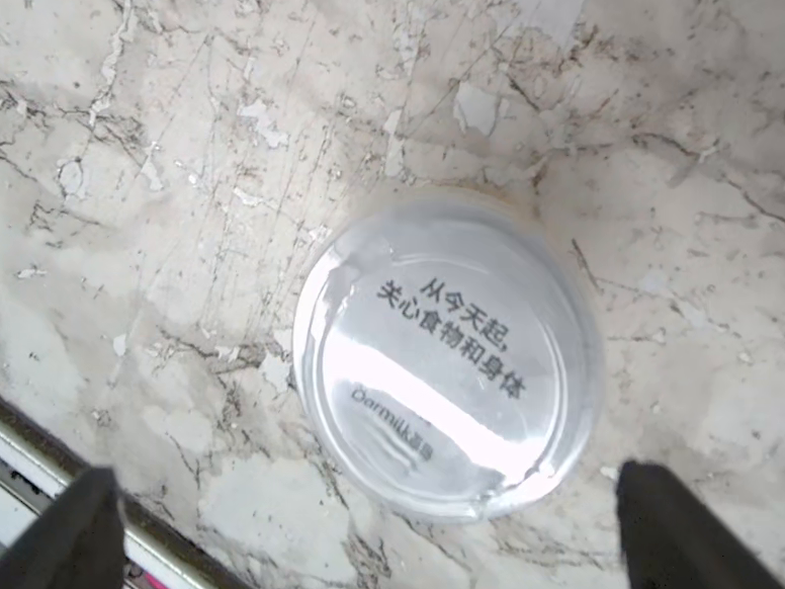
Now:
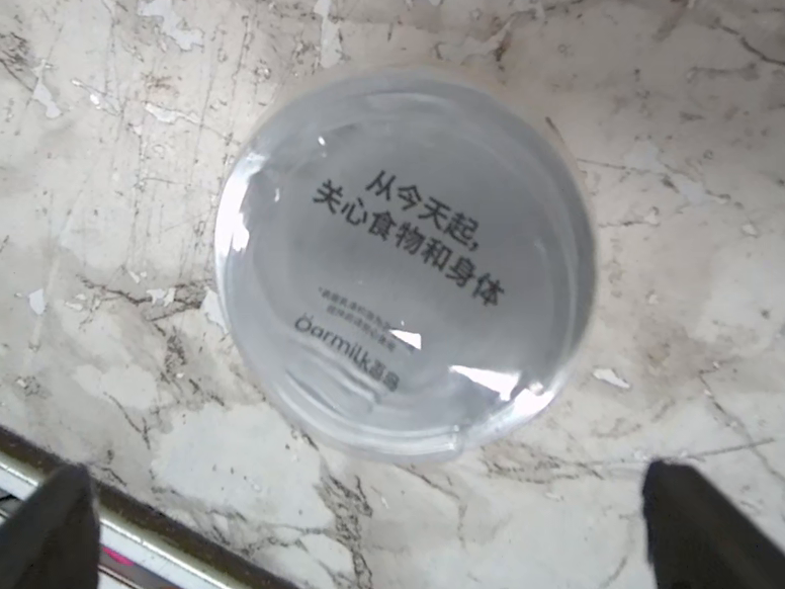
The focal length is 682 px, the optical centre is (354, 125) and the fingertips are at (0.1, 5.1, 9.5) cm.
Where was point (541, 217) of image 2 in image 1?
[556, 331]
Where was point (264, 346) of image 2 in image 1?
[326, 410]
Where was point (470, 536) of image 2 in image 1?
out of view
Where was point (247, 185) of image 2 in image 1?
[327, 277]
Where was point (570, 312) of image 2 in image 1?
[578, 411]
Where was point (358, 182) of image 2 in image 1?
[414, 285]
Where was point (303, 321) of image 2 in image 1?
[359, 393]
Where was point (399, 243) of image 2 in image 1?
[443, 338]
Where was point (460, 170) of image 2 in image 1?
[497, 283]
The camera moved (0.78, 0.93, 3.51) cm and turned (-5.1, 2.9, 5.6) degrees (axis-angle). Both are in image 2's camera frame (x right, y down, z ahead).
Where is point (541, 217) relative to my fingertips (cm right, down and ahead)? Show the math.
Same point in image 1: (556, 331)
Lens distortion: small, but non-square pixels can throw off triangulation
Depth ≈ 11.8 cm
Right of the camera = (x - centre x) * depth / focal length = (541 - 354) * 11.8 / 682 = 3.2 cm
Down from the camera = (y - centre y) * depth / focal length = (217 - 125) * 11.8 / 682 = 1.6 cm
From the fingertips = (right, down, depth) - fingertips = (3.2, 1.6, 11.8) - (0.1, 5.1, 9.5) = (3.1, -3.5, 2.3) cm
Between the fingers? no
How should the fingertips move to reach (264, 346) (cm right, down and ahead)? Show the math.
Same point in image 1: (326, 410)
Lens distortion: small
Corrected for the turn = (326, 410) rotated by (5.1, -2.9, -5.6) degrees = (317, 345)
Disparity in x = 317 - 264 = 53 px
Pixels from centre = 317 - 354 = -37 px
Depth = (focal length * move right - pixels from centre * move ahead) / disparity = (682 * 0.78 - (-37) * 3.51) / 53 = (531.96 - (-129.87)) / 53 = 661.83 / 53 = 12.5 cm
Right of the camera ≈ -1.7 cm
Down from the camera ≈ 3.8 cm
From the fingertips = (right, down, depth) - fingertips = (-1.7, 3.8, 12.5) - (0.1, 5.1, 9.5) = (-1.8, -1.3, 3.0) cm
Between the fingers? no
